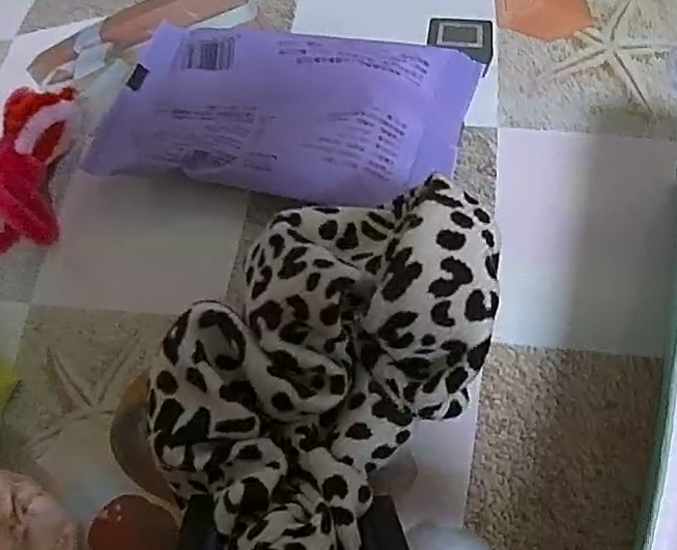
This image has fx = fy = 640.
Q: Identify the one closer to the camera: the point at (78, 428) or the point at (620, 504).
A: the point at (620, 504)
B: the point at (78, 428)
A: A
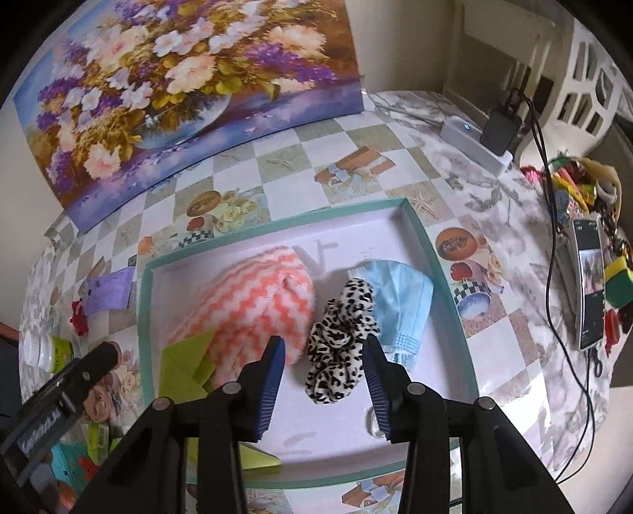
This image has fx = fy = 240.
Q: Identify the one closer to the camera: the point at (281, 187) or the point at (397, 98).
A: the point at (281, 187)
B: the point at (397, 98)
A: A
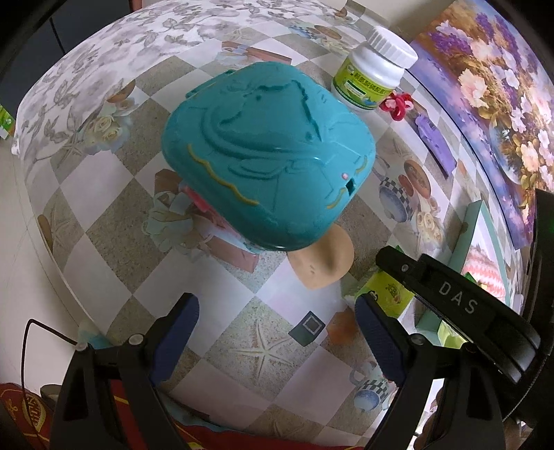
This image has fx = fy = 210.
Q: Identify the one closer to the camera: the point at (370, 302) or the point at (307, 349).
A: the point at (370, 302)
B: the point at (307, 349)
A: A
